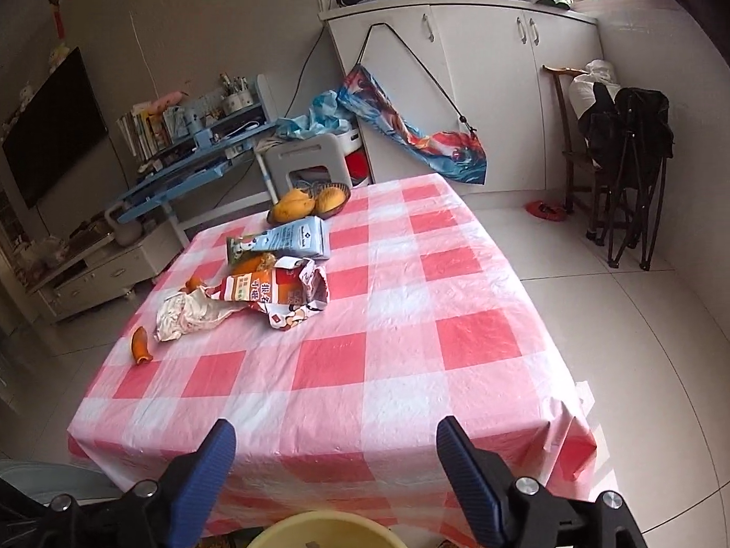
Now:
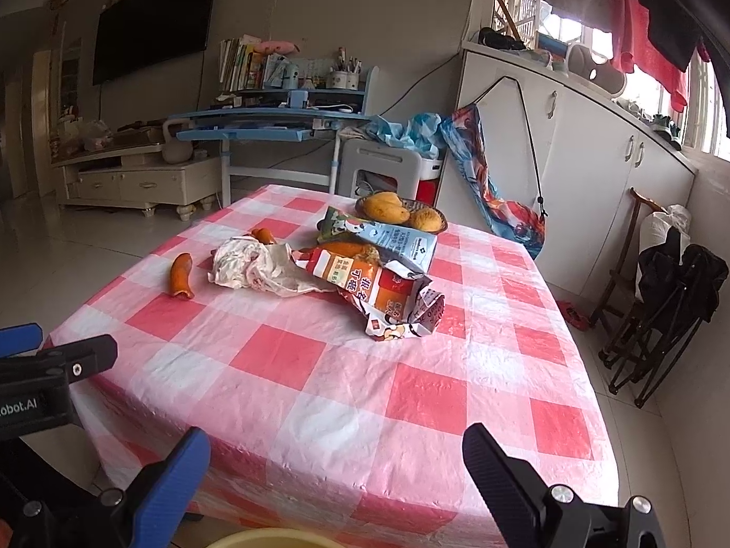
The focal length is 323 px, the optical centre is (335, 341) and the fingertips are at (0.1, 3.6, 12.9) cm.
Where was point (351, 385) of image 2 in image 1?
[264, 375]
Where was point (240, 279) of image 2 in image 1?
[177, 329]
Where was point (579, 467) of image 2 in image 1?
[501, 369]
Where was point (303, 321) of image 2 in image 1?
[229, 340]
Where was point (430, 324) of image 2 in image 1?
[322, 297]
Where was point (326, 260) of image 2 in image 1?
[231, 283]
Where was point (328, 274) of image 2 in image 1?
[235, 294]
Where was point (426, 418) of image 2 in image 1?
[326, 378]
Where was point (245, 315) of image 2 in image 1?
[189, 355]
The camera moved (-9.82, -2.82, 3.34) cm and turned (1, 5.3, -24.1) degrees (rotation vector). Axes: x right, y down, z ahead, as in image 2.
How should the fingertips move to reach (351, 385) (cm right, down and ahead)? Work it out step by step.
Match in image 1: (264, 375)
Lens distortion: small
Without the rotation = (264, 375) rotated by (-1, -5.3, 24.1) degrees = (223, 342)
Disparity in x = 223 − 351 = -128 px
Pixels from centre = 223 − 335 = -112 px
Depth = (focal length × move right − pixels from centre × move ahead) / disparity = (323 × (-9.82) − (-112) × 3.34) / (-128) = (-3171.86 − (-374.08)) / (-128) = -2797.78 / (-128) = 21.9 cm
Right of the camera = (x − centre x) × depth / focal length = (351 − 335) × 21.9 / 323 = 1.1 cm
Down from the camera = (y − centre y) × depth / focal length = (385 − 341) × 21.9 / 323 = 3.0 cm
From the fingertips = (right, down, depth) − fingertips = (1.1, 3.0, 21.9) − (0.1, 3.6, 12.9) = (1.0, -0.6, 9.0) cm
Is that point where the fingertips would close? no
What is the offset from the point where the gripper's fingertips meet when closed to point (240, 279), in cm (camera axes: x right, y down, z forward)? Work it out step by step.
Match in image 1: (177, 329)
Lens distortion: too large to triangulate
Depth ≈ 27.9 cm
Right of the camera ≈ -8.6 cm
Down from the camera ≈ -5.6 cm
From the fingertips = (right, down, depth) − fingertips = (-8.6, -5.6, 27.9) − (0.1, 3.6, 12.9) = (-8.7, -9.2, 15.0) cm
Is that point where the fingertips would close? no
